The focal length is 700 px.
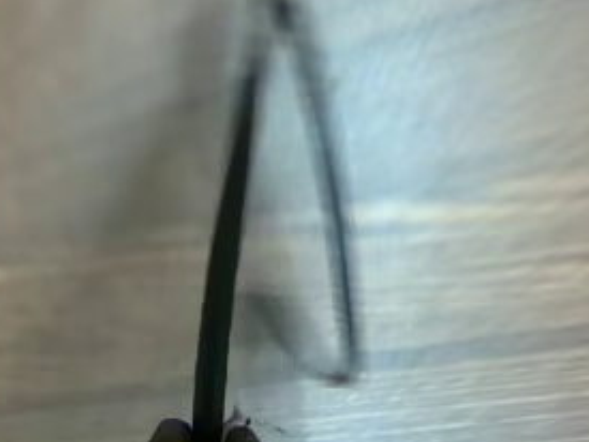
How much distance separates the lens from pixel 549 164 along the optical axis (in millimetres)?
350

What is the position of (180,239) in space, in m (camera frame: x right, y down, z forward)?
(-0.056, 0.009, 0.339)

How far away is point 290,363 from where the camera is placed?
34.8cm

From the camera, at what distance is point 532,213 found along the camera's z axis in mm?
351

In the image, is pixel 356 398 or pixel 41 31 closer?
pixel 41 31

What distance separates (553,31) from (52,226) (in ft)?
0.851

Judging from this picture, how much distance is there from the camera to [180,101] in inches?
13.11

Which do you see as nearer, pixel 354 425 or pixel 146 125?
pixel 146 125

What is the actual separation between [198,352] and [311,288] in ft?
0.208

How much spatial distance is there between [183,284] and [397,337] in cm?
10.9

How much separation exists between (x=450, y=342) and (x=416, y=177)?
8.3cm

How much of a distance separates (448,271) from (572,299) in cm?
6.2

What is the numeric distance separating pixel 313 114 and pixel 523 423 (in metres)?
0.185

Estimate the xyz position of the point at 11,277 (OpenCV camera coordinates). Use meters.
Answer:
(-0.141, 0.028, 0.333)

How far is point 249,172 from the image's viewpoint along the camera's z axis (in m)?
0.339

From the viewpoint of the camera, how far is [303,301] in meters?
0.346

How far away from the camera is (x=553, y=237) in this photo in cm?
35.3

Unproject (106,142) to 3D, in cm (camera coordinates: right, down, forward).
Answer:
(-9.2, -3.8, 33.2)

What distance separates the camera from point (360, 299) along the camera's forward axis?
1.143ft

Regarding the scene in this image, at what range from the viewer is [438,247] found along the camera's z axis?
0.349 meters
